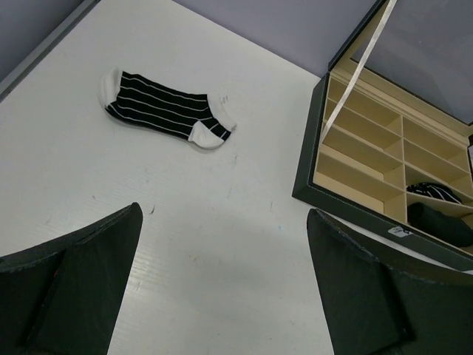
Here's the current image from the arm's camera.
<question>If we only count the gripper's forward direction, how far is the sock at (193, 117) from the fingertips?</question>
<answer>258mm along the approach axis.</answer>
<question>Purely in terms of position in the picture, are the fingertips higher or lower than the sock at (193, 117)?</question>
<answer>In the picture, the fingertips appear lower than the sock at (193, 117).</answer>
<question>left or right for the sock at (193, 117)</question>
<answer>Left, as far as I can tell.</answer>
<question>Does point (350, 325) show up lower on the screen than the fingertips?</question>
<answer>Yes.</answer>
